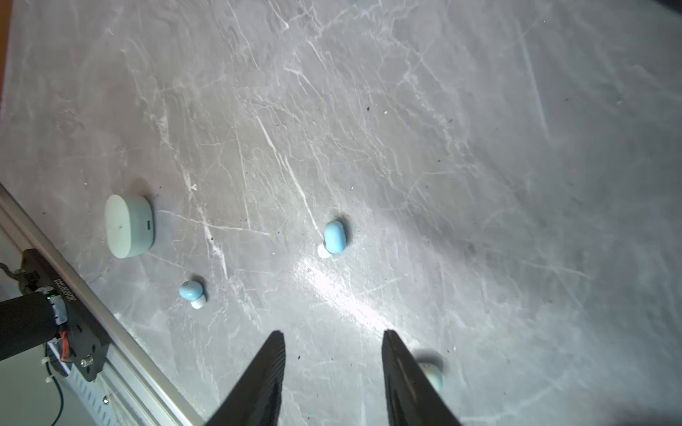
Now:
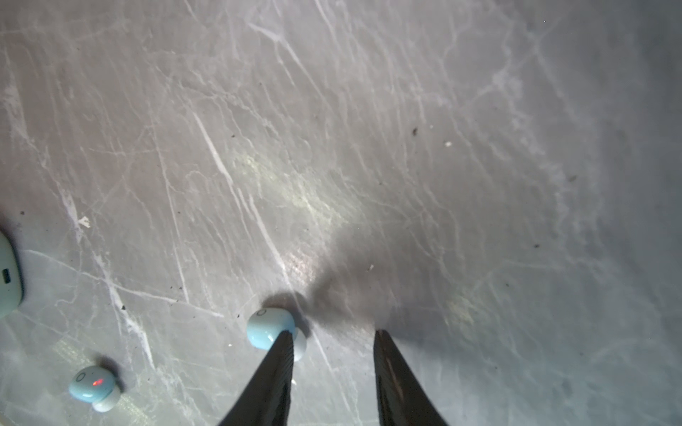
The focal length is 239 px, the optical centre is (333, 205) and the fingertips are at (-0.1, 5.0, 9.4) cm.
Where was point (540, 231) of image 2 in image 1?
[439, 152]
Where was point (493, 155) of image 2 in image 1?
[408, 114]
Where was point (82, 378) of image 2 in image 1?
[186, 284]
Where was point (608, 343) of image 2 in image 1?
[488, 214]
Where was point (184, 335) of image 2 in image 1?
[246, 252]
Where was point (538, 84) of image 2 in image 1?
[425, 76]
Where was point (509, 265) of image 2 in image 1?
[426, 174]
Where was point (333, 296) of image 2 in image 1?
[332, 210]
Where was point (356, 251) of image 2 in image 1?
[343, 180]
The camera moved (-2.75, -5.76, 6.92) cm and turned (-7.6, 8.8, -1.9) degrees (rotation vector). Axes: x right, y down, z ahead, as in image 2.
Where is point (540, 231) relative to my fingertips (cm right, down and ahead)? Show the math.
In image 1: (439, 152)
Lens distortion: small
With the camera's turn undone = (439, 152) rotated by (7.6, -8.8, 1.9) degrees = (403, 124)
Shift in x = 403 − 540 = -137 px
Pixels from centre = 403 − 333 = 70 px
Depth = (focal length × move right − pixels from centre × move ahead) ÷ shift = (239 × (-2.75) − 70 × 6.92) ÷ (-137) = (-657.25 − 484.4) ÷ (-137) = -1141.65 ÷ (-137) = 8.3 cm
Right of the camera = (x − centre x) × depth ÷ focal length = (540 − 333) × 8.3 ÷ 239 = 7.2 cm
Down from the camera = (y − centre y) × depth ÷ focal length = (231 − 205) × 8.3 ÷ 239 = 0.9 cm
From the fingertips = (right, down, depth) − fingertips = (7.2, 0.9, 8.3) − (-0.1, 5.0, 9.4) = (7.3, -4.1, -1.1) cm
Would closing now pinch that exact spot? no
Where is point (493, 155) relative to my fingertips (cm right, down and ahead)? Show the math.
In image 1: (408, 114)
Lens distortion: small
With the camera's turn undone = (408, 114) rotated by (7.6, -8.8, 1.9) degrees = (376, 82)
Shift in x = 376 − 493 = -117 px
Pixels from centre = 376 − 333 = 43 px
Depth = (focal length × move right − pixels from centre × move ahead) ÷ shift = (239 × (-2.75) − 43 × 6.92) ÷ (-117) = (-657.25 − 297.56) ÷ (-117) = -954.81 ÷ (-117) = 8.2 cm
Right of the camera = (x − centre x) × depth ÷ focal length = (493 − 333) × 8.2 ÷ 239 = 5.5 cm
Down from the camera = (y − centre y) × depth ÷ focal length = (155 − 205) × 8.2 ÷ 239 = -1.7 cm
From the fingertips = (right, down, depth) − fingertips = (5.5, -1.7, 8.2) − (-0.1, 5.0, 9.4) = (5.6, -6.7, -1.2) cm
Would closing now pinch that exact spot? no
